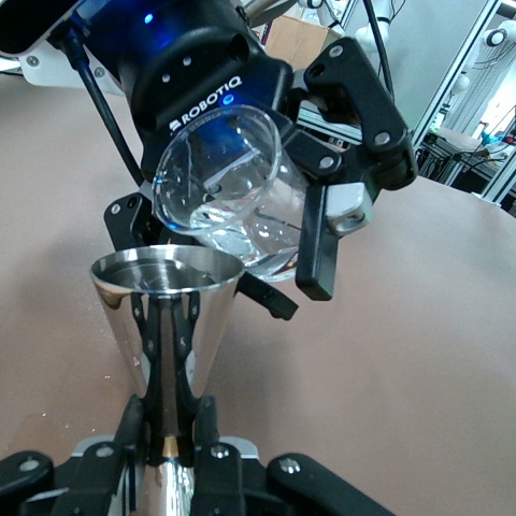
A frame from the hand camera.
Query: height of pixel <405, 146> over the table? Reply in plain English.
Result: Pixel <405, 146> is 6.9 inches above the table.
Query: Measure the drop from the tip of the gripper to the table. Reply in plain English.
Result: To bring its tips level with the table, the hand must descend 2.3 inches.
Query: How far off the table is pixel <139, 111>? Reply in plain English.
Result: Relative to the table, the height of pixel <139, 111> is 5.7 inches.
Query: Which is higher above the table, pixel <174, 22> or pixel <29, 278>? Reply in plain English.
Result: The one that's higher is pixel <174, 22>.
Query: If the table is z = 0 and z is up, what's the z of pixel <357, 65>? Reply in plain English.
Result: Relative to the table, the height of pixel <357, 65> is 7.7 inches.
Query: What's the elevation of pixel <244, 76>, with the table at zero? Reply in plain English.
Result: Pixel <244, 76> is 6.9 inches above the table.
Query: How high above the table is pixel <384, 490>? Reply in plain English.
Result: Pixel <384, 490> is 0.0 inches above the table.
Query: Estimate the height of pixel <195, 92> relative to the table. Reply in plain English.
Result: Relative to the table, the height of pixel <195, 92> is 6.4 inches.
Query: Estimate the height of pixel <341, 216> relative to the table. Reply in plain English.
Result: Pixel <341, 216> is 5.7 inches above the table.
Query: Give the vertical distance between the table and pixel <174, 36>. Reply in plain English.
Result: Pixel <174, 36> is 7.2 inches above the table.
